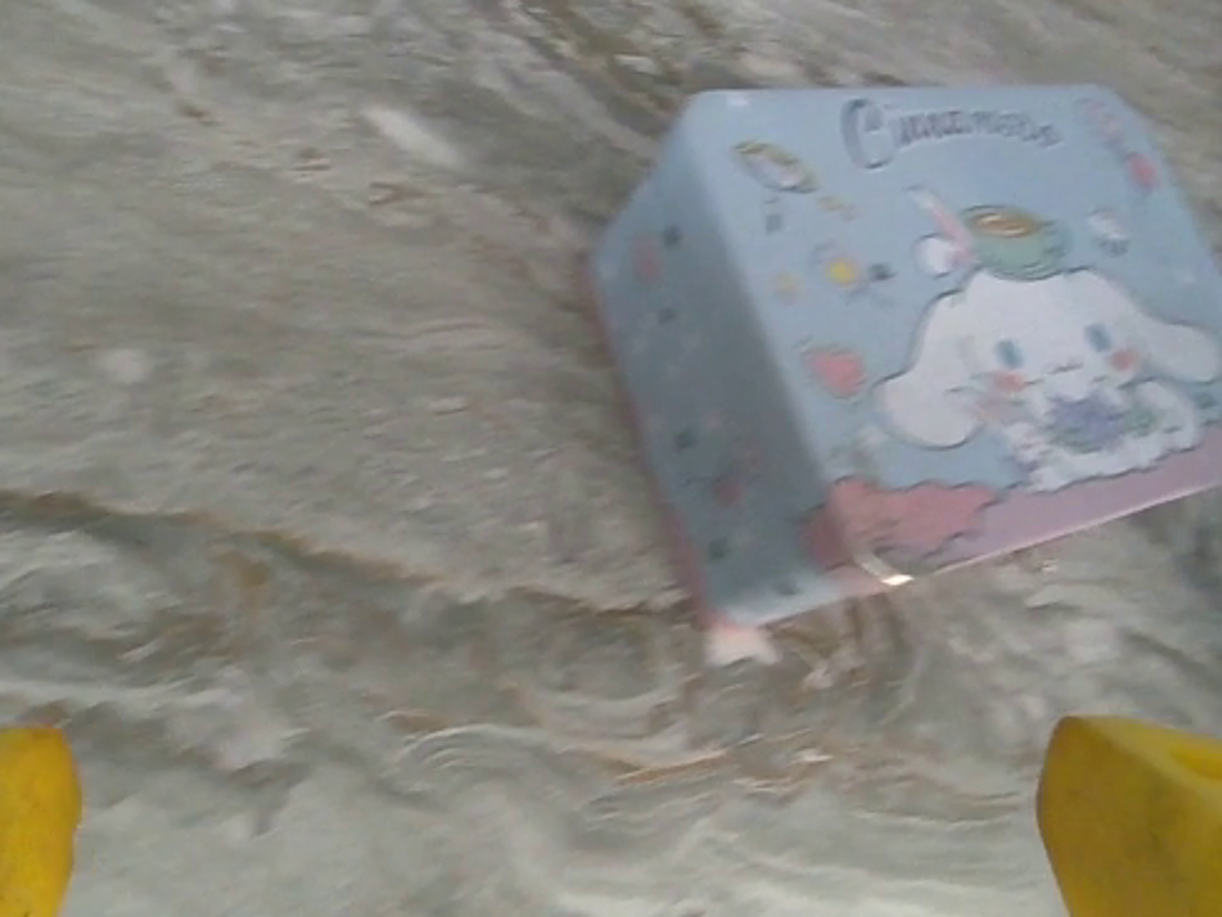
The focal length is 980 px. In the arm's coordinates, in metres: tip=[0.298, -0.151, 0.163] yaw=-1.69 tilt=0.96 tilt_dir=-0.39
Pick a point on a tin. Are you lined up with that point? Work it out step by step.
Tin: pixel (950, 338)
Going straight down, the gripper lands at: (322, 844)
Error right in the image ~ 0.130 m
Error up in the image ~ 0.114 m
Image right, in the arm's axes = (cos(yaw), sin(yaw)) = (cos(-1.69), sin(-1.69)) = (-0.119, -0.993)
Image up, in the arm's axes = (-sin(yaw), cos(yaw)) = (0.993, -0.119)
Move = error right * image right + error up * image up = 0.130 * (-0.119, -0.993) + 0.114 * (0.993, -0.119) = (0.098, -0.143) m
New position = tip + move = (0.298, -0.151) + (0.098, -0.143) = (0.396, -0.294) m
Length of the move = sqrt(0.098**2 + (-0.143)**2) = 0.173 m
Lined up (within 0.02 m)? 0.173 >= 0.02, so no
